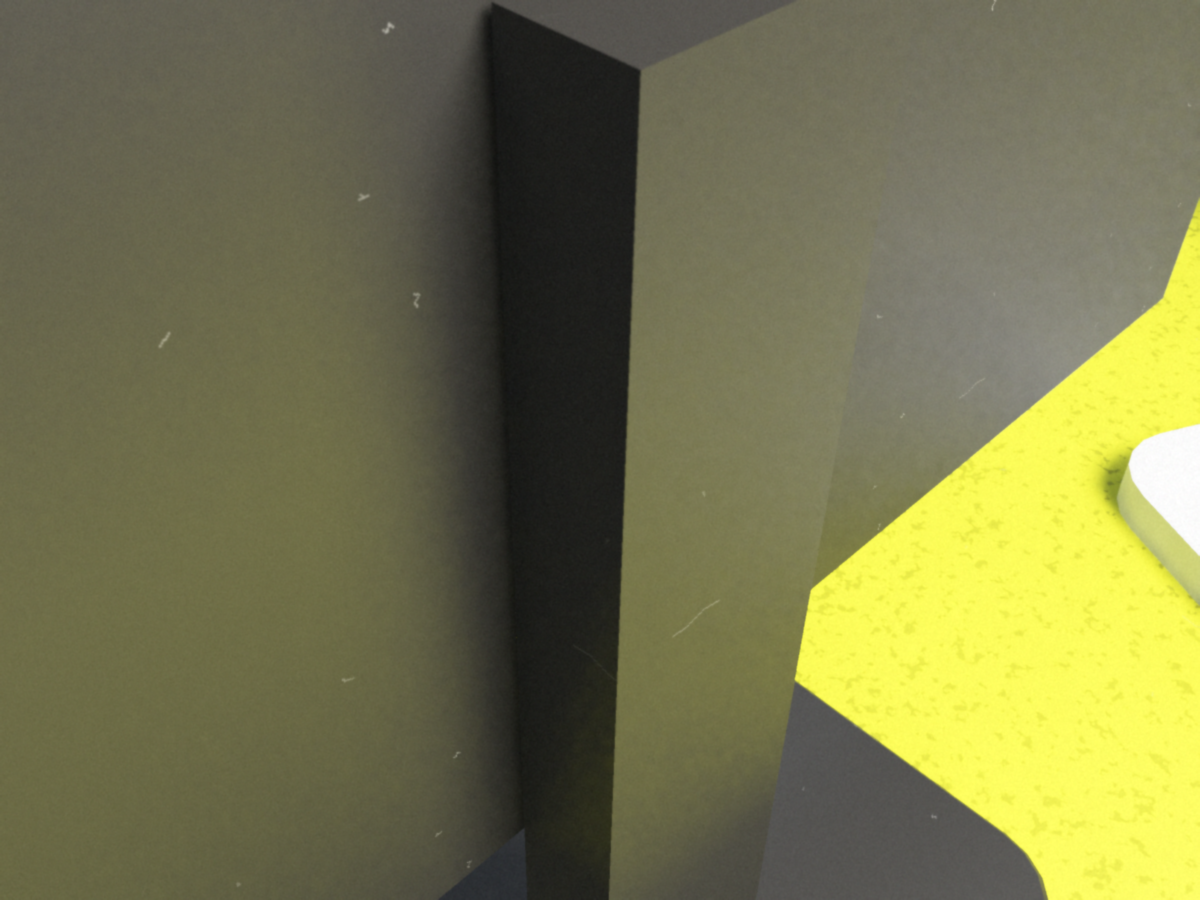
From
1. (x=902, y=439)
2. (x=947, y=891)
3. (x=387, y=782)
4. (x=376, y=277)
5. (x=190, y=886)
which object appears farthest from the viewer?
(x=947, y=891)

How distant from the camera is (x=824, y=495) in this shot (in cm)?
24.3

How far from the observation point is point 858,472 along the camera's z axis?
12.58 inches

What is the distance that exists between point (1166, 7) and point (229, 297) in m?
0.26

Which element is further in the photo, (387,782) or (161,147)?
(387,782)

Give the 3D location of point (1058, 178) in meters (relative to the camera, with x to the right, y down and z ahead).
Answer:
(0.110, -0.065, 0.319)

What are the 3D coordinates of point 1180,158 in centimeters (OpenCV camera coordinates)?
(16.5, -8.3, 37.7)

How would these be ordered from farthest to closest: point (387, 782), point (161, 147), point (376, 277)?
point (387, 782) → point (376, 277) → point (161, 147)

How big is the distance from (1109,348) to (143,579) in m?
0.50

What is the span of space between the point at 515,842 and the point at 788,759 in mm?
86

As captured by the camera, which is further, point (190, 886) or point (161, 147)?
point (190, 886)

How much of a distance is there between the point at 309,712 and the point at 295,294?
0.07m

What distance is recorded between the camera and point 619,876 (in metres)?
0.26

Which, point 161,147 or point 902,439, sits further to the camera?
point 902,439

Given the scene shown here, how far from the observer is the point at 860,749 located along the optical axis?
405mm

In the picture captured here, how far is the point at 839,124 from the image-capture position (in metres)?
0.18

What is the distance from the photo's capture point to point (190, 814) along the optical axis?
19.8cm

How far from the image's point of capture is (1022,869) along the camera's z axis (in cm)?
37.6

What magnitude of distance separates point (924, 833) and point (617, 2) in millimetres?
292

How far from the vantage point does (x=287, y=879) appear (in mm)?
226

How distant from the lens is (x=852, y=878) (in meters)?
0.37

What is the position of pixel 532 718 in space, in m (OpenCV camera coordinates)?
(-0.013, 0.051, 0.250)

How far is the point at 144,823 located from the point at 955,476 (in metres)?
0.38
